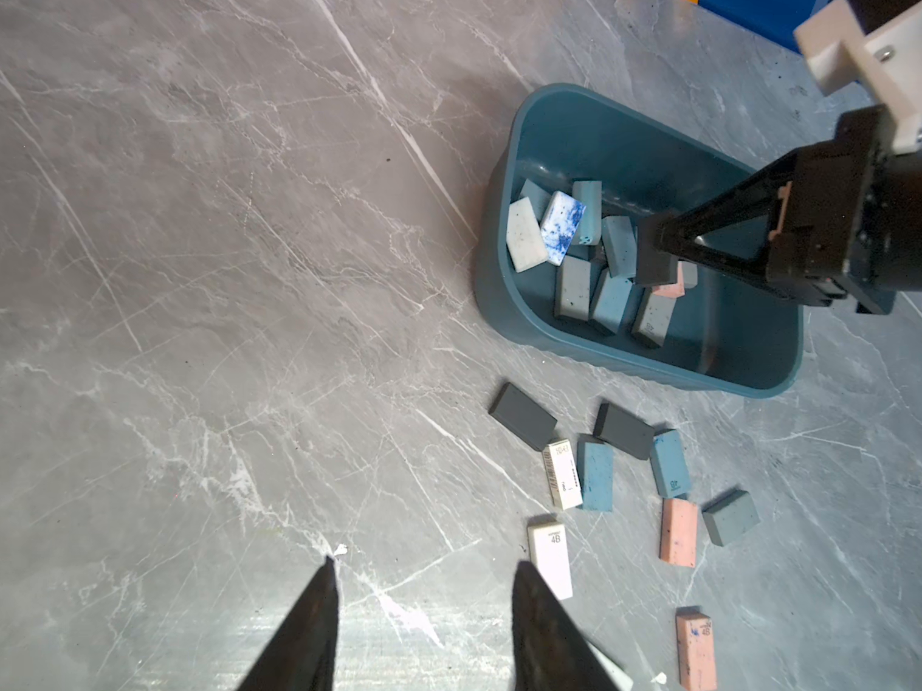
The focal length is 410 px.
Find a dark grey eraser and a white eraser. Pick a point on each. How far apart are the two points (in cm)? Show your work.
Dark grey eraser: at (516, 412), depth ~ 28.1 cm
White eraser: at (557, 453), depth ~ 28.3 cm
Offset across the image ~ 3.9 cm
Depth offset = 28.3 - 28.1 = 0.2 cm
Total distance = sqrt(offset across the image**2 + depth offset**2) = sqrt(3.9**2 + 0.2**2) = 3.9 cm
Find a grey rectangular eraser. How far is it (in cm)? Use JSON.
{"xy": [731, 516], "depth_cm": 32.2}
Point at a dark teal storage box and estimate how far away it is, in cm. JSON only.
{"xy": [731, 349], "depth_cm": 33.3}
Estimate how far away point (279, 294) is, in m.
0.26
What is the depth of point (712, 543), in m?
0.32
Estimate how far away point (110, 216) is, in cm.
23.6
